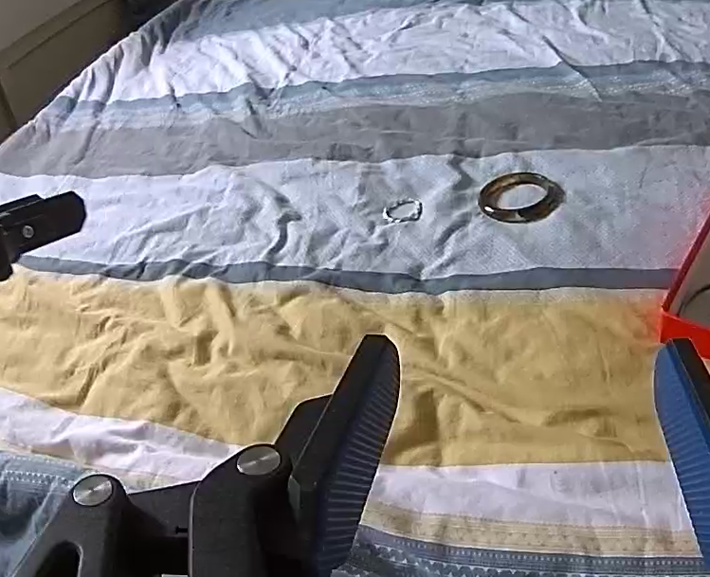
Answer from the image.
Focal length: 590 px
Please report the distance between the lens and the surface at (x=423, y=395).
A: 42.0 centimeters
B: 28.7 centimeters
C: 19.6 centimeters

A: 42.0 centimeters

Which lies at the greater depth: the surface at (x=615, y=319) or the surface at (x=452, y=83)?
A: the surface at (x=452, y=83)
B: the surface at (x=615, y=319)

A: the surface at (x=452, y=83)

Estimate how far from the lens the surface at (x=406, y=180) is.
A: 320.9 centimeters
B: 185.6 centimeters
C: 107.4 centimeters
D: 62.1 centimeters

D: 62.1 centimeters

What is the direct line distance between the surface at (x=546, y=250) and the surface at (x=615, y=319)?
A: 4.5 centimeters
B: 9.9 centimeters

B: 9.9 centimeters

What depth would a depth sensor at the camera report for the surface at (x=122, y=441)?
A: 105.7 centimeters
B: 69.1 centimeters
C: 45.2 centimeters

C: 45.2 centimeters

camera to the surface at (x=546, y=250) distance pls
A: 11.7 centimeters
B: 48.9 centimeters
C: 23.9 centimeters
D: 5.7 centimeters

B: 48.9 centimeters

please estimate depth for the surface at (x=73, y=230)
A: 39.5 centimeters
B: 24.5 centimeters
C: 15.2 centimeters

B: 24.5 centimeters

